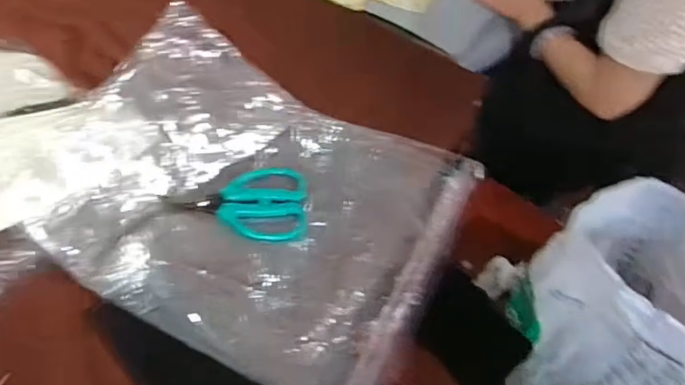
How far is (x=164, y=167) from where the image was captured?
21.36 inches

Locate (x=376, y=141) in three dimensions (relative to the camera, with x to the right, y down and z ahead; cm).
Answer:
(3.4, -5.3, 58.4)

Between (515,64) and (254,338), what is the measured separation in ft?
2.676

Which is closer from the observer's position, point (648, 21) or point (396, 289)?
point (396, 289)

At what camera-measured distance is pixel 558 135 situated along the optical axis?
1080 mm

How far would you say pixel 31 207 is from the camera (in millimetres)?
458

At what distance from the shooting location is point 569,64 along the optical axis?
2.862 feet

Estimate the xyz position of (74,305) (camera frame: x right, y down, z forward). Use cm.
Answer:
(-26.4, 11.1, 52.1)

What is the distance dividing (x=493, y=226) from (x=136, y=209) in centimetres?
65.2

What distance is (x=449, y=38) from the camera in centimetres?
91.8

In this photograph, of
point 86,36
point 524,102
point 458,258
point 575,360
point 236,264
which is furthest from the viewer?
point 524,102

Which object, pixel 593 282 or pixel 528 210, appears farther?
pixel 528 210

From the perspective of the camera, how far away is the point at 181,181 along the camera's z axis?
0.547 m

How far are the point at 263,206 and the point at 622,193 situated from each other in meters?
0.548

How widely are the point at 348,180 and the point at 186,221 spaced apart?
16.9cm

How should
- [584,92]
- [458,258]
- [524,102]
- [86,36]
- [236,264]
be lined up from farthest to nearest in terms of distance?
[524,102] → [458,258] → [584,92] → [86,36] → [236,264]

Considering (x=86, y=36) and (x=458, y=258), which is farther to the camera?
(x=458, y=258)

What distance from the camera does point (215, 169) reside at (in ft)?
1.846

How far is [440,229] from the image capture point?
54.6 centimetres

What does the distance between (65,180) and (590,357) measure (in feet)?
2.150

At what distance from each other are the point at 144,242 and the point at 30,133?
0.466 ft

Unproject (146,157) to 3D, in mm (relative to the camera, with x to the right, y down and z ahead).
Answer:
(-197, -35, 534)

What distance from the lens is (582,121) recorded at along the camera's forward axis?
1.049 metres
